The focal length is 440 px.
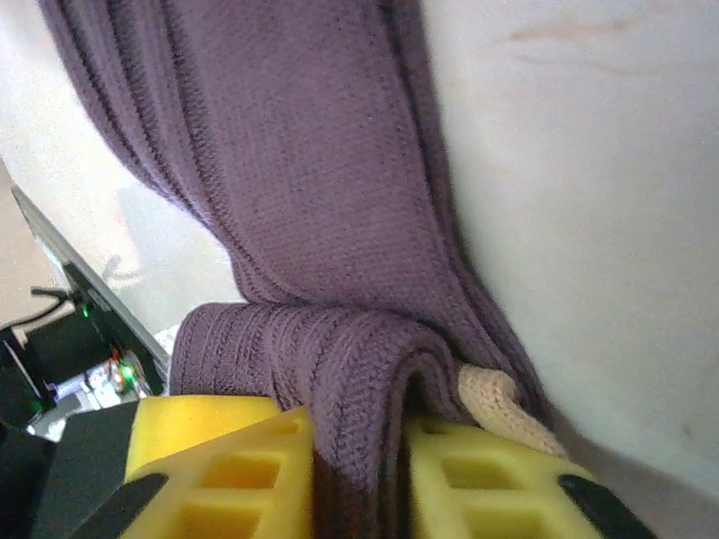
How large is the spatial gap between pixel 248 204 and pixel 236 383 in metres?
0.04

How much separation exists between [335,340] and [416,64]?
47 millimetres

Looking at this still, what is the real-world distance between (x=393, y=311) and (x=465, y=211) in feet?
0.08

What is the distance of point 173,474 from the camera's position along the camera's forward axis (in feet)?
0.21

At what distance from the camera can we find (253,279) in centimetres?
10.6

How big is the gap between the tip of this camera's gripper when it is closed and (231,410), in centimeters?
3.1

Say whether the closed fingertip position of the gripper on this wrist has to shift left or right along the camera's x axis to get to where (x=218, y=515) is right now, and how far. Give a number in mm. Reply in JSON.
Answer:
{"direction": "left", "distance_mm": 20}

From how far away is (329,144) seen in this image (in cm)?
7.7

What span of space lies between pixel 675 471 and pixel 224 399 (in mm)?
87

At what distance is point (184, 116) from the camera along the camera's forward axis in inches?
3.78

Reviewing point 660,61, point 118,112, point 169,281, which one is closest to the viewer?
point 660,61

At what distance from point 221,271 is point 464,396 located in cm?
11.3

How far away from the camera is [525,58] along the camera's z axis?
5.6 centimetres

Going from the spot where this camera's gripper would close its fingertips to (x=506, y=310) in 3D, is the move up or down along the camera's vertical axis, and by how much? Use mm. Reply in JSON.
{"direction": "up", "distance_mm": 27}

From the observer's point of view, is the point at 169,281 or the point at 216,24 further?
the point at 169,281

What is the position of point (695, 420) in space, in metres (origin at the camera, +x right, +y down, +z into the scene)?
(0.047, 0.021, 0.060)

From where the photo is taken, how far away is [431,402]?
8.0 cm

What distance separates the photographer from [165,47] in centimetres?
9.2

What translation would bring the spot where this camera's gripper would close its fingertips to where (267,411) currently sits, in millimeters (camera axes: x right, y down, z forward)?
(-22, -1, 6)

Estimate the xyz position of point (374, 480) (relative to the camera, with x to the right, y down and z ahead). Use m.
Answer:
(0.003, 0.033, 0.068)

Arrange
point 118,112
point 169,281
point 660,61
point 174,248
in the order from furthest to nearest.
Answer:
point 169,281 > point 174,248 > point 118,112 > point 660,61

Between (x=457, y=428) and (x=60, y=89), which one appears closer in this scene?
(x=457, y=428)

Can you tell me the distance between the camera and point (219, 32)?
8.2 cm

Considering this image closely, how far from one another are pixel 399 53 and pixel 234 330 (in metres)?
0.07

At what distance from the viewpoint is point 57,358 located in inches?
15.37

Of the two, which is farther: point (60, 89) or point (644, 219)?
point (60, 89)

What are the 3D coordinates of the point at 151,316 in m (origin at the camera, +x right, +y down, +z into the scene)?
(-0.140, 0.032, 0.299)
